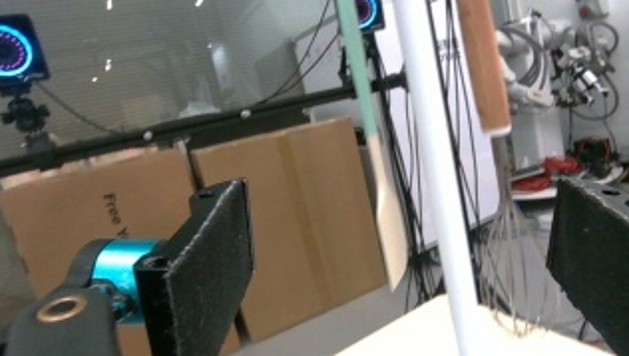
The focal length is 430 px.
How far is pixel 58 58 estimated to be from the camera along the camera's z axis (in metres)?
2.490

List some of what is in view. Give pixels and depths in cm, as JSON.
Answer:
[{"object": "brown-handled utensil", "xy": [480, 40], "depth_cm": 25.5}]

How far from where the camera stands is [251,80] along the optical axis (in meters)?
2.926

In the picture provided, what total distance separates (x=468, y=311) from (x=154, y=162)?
1.672 metres

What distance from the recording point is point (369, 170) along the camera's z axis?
7.157 feet

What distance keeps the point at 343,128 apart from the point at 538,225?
1.295 metres

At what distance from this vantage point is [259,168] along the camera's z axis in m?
1.928

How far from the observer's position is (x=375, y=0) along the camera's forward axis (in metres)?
1.195

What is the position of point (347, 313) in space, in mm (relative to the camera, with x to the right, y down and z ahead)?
(161, 648, 2050)

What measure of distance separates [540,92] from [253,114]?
7.078ft

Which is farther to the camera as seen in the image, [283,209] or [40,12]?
[40,12]

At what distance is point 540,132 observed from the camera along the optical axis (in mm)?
2773

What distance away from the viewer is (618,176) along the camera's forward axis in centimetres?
259.4

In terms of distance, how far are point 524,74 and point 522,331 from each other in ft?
8.542

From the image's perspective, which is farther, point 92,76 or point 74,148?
point 92,76

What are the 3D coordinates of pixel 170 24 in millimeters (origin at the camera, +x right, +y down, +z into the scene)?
(-861, -926, 2723)

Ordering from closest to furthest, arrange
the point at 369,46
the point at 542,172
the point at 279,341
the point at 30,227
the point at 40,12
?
the point at 369,46, the point at 30,227, the point at 279,341, the point at 40,12, the point at 542,172

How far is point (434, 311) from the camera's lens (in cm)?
64.9
